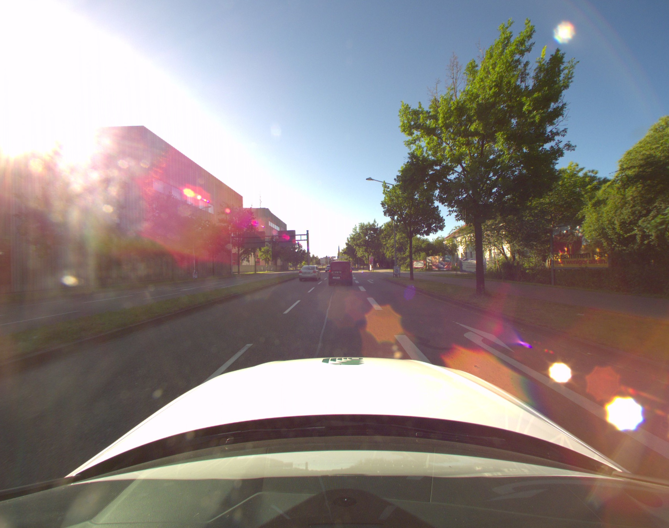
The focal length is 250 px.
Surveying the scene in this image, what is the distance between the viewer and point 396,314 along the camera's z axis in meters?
7.60

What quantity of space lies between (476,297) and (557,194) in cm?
1262

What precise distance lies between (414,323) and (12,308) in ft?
58.9

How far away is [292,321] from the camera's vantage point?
676 centimetres

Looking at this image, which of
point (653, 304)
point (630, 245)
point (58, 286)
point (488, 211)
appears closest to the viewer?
point (653, 304)

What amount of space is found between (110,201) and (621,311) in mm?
30835

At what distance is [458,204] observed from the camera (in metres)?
11.3

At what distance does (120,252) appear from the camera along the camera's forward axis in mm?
31034

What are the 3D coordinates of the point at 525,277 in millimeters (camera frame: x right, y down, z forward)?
(16906, 1303, 22711)

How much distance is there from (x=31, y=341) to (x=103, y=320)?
1.54 m

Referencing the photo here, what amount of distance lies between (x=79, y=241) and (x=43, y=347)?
2125 centimetres

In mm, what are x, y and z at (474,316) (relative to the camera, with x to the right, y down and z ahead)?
(3909, 1527, 7220)

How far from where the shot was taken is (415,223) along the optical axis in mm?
18489

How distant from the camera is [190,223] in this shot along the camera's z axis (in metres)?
29.5

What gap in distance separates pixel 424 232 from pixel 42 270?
34.1 meters

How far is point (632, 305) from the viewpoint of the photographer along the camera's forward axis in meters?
7.13

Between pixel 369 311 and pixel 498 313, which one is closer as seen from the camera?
pixel 498 313

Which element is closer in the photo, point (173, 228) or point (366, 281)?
point (366, 281)

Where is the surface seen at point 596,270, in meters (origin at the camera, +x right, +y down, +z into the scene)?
(13.33, 0.39, 12.97)

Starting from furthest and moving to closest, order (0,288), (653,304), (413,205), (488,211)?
(0,288)
(413,205)
(488,211)
(653,304)

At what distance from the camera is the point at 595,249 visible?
1349 cm

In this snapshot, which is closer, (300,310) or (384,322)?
(384,322)

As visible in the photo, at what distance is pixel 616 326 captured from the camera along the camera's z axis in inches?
206
